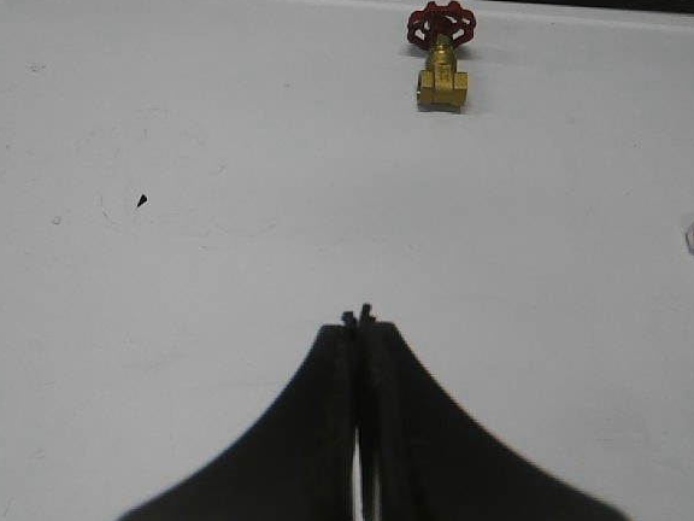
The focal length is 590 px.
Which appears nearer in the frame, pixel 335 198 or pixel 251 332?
pixel 251 332

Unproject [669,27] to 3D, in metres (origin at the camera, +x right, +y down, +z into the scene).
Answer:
(0.274, -0.198, 0.494)

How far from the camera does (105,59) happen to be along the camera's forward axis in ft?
1.457

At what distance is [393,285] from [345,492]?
0.292m

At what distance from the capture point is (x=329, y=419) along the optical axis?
0.282ft

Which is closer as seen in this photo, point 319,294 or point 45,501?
point 45,501

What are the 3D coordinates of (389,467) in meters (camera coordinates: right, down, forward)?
(0.005, 0.026, 0.076)

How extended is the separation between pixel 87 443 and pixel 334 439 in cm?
27.2

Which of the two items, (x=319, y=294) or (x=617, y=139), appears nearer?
(x=319, y=294)

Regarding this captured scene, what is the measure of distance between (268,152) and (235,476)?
355 mm

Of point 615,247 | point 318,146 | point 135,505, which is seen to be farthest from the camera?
point 318,146

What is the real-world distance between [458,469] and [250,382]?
0.269m

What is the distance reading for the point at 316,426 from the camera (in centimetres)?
8.4

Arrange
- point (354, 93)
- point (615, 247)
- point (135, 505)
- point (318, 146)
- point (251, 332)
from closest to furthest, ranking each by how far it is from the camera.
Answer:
1. point (135, 505)
2. point (251, 332)
3. point (615, 247)
4. point (318, 146)
5. point (354, 93)

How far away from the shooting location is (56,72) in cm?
43.5

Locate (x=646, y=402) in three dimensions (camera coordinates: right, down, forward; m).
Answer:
(0.165, 0.078, 0.332)

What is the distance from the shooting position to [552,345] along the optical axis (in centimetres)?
34.6

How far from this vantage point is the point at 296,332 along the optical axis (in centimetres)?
34.3

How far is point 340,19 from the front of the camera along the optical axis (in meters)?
0.481

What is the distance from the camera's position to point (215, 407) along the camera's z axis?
0.320 metres

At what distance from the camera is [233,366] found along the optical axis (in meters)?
0.332

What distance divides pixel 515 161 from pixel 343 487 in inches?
14.80

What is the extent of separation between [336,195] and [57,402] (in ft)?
0.657
